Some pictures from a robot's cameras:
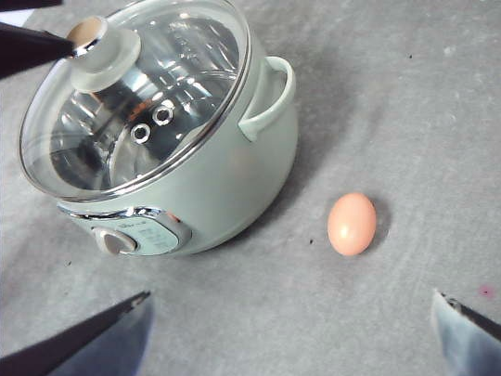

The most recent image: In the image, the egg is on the right.
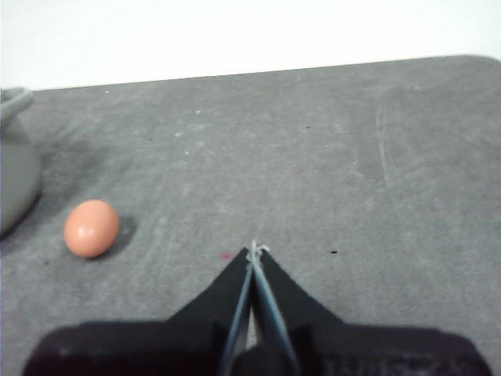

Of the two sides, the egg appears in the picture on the left.
